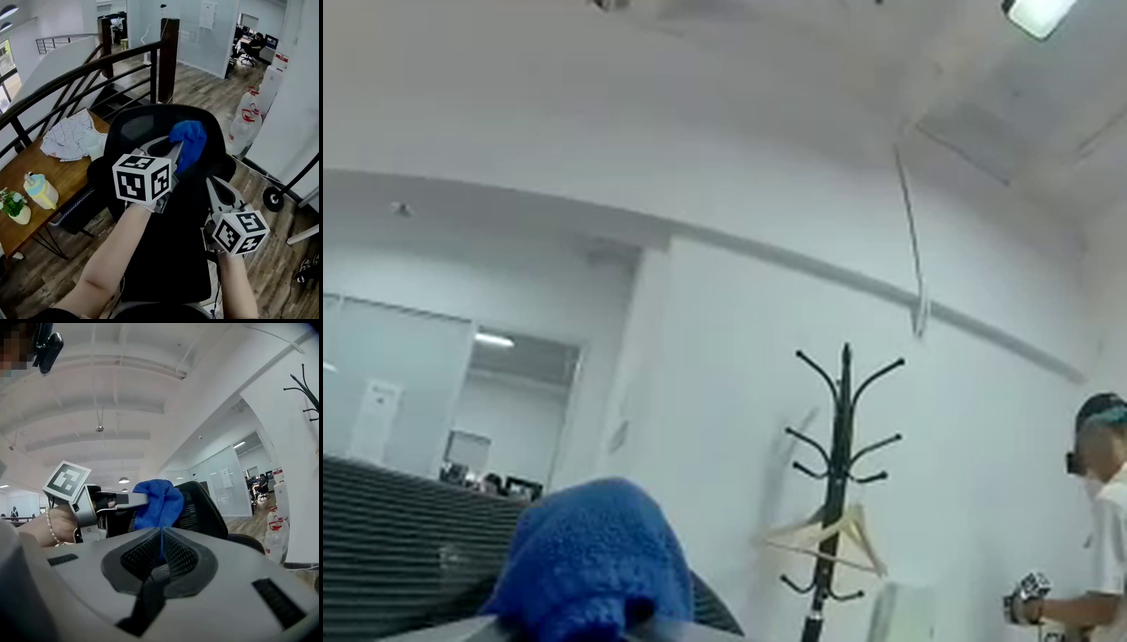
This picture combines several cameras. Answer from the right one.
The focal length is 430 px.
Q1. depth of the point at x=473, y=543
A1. It's roughly 13.4 cm from the lens.

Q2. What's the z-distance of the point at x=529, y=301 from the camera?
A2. I'd say 309.3 cm.

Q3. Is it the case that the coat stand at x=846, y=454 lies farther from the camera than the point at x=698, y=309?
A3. No

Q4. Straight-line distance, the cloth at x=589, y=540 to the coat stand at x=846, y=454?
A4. About 123.0 cm apart.

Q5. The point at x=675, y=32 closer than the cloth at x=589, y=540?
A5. No

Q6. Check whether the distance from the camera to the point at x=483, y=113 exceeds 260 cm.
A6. No

